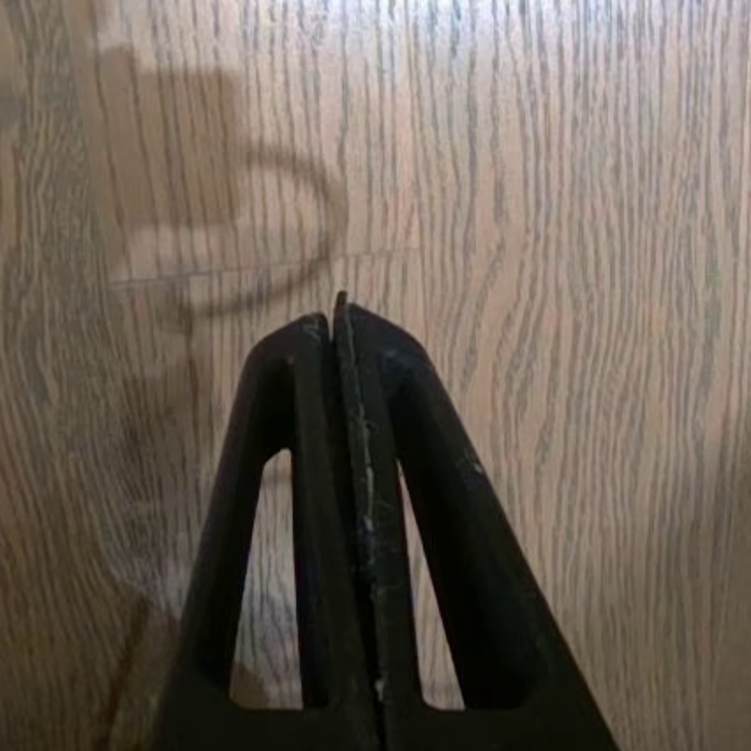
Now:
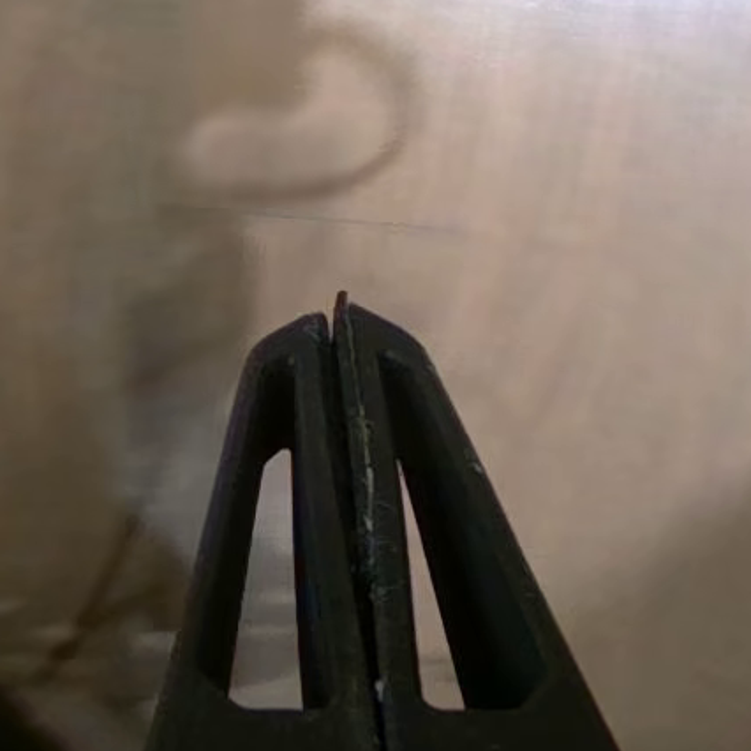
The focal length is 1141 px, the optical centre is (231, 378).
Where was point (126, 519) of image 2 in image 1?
[134, 601]
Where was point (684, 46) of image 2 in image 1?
[562, 32]
